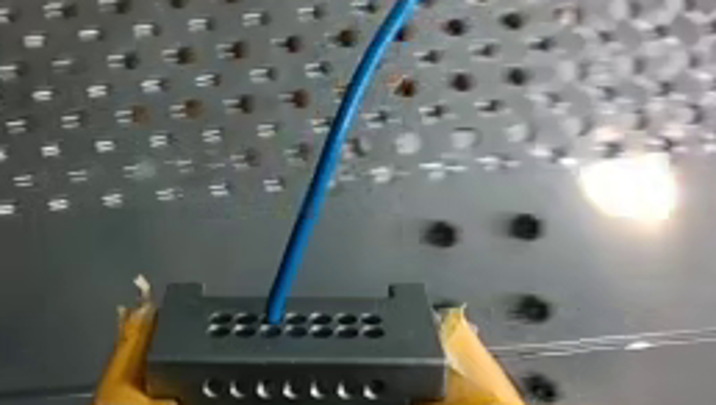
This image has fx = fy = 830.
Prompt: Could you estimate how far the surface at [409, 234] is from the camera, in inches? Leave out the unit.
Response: 12.1

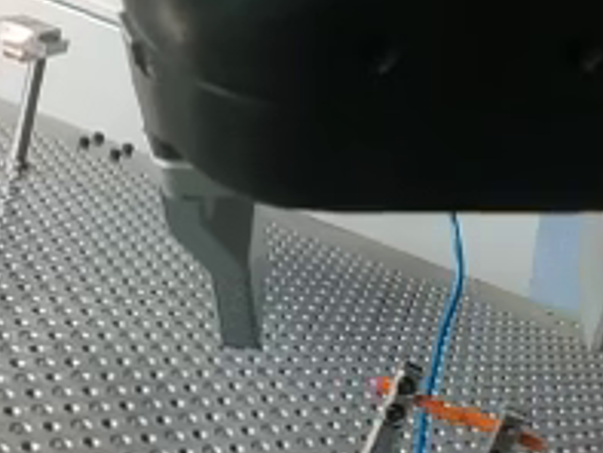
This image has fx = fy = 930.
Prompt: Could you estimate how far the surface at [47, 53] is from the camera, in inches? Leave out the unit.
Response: 27.0

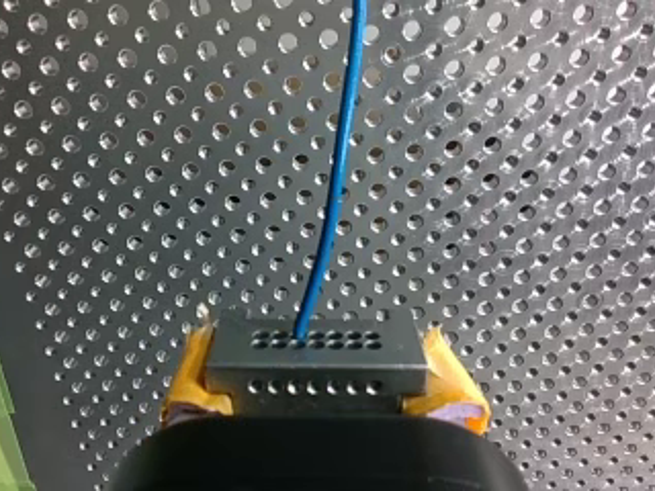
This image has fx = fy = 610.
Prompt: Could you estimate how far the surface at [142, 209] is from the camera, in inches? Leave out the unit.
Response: 13.4

